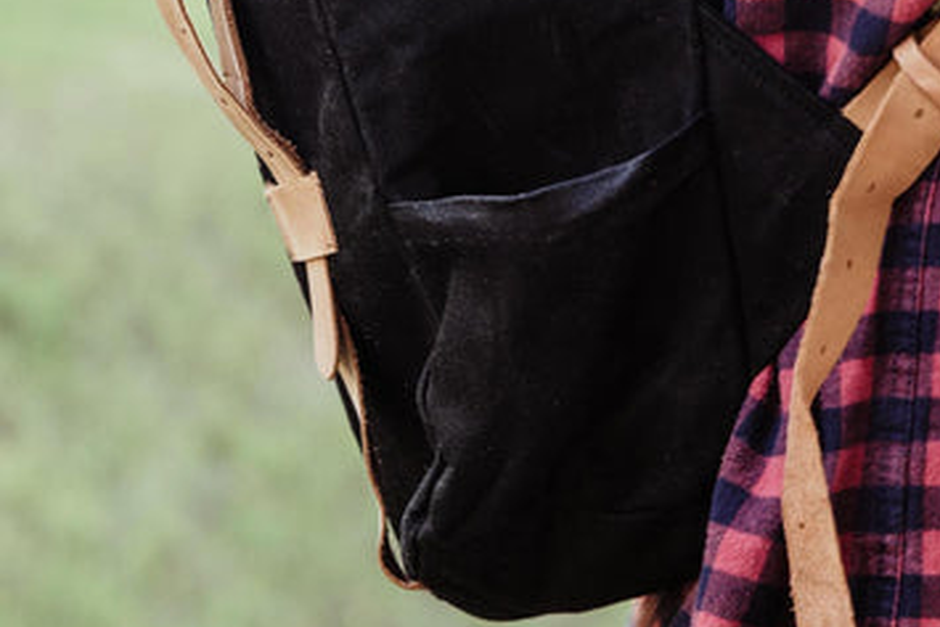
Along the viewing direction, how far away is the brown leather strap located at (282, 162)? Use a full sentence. The camera is 96.3 cm from the brown leather strap located at (282, 162).
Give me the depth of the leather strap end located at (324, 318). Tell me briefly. Roughly 97.9 cm from the viewpoint.
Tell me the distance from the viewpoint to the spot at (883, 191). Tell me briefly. The depth is 85.6 cm.
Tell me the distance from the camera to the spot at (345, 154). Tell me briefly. The depth is 93.9 cm.
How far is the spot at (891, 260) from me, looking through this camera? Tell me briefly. About 86.4 cm from the camera.
